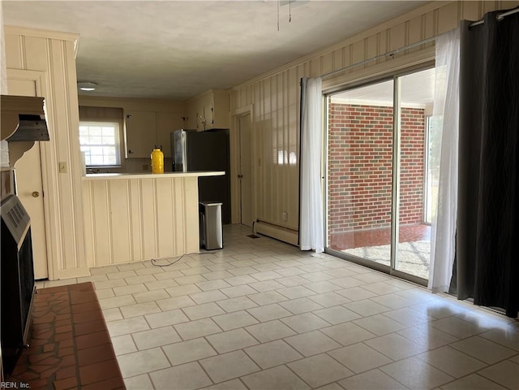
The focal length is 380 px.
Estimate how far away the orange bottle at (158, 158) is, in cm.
477.3
